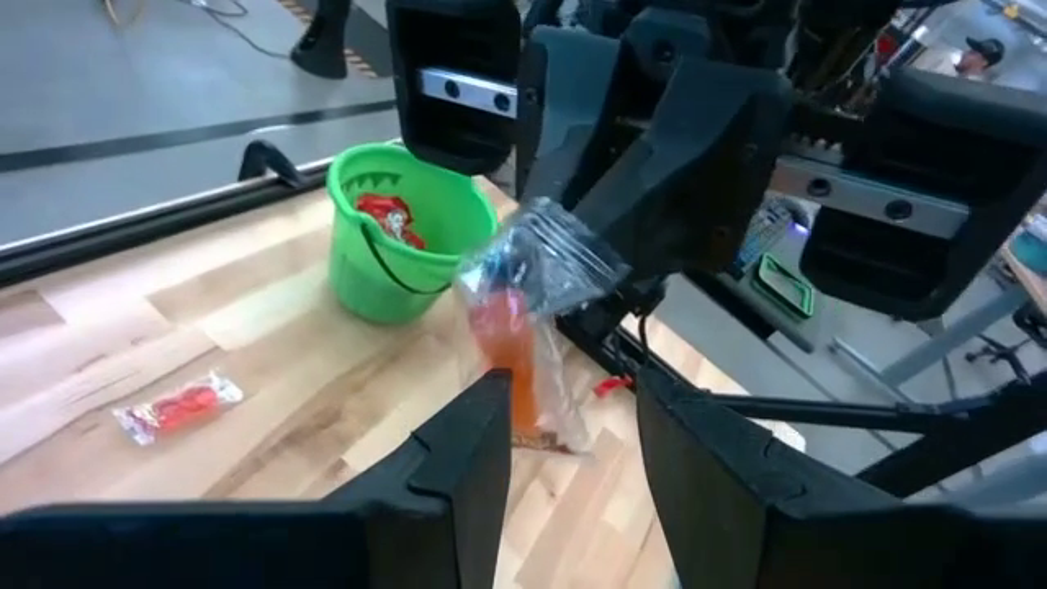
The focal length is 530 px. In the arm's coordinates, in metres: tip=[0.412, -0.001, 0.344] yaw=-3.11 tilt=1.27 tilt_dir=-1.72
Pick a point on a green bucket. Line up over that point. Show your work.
Green bucket: at (390, 277)
Going straight down, the gripper lands at: (567, 402)
Offset right in the picture ≈ -0.015 m
Offset up in the picture ≈ 0.304 m
Picture right, in the arm's axes = (cos(yaw), sin(yaw)) = (cos(-3.11), sin(-3.11)) = (-1.000, -0.032)
Picture up, in the arm's axes = (-sin(yaw), cos(yaw)) = (0.032, -1.000)
Move = offset right * picture right + offset up * picture up = -0.015 * (-1.000, -0.032) + 0.304 * (0.032, -1.000) = (0.025, -0.304) m
New position = tip + move = (0.412, -0.001) + (0.025, -0.304) = (0.437, -0.305) m
Length of the move = sqrt(0.025^2 + (-0.304)^2) = 0.305 m
Lined up before moving (within 0.02 m)? 0.305 >= 0.02, so no
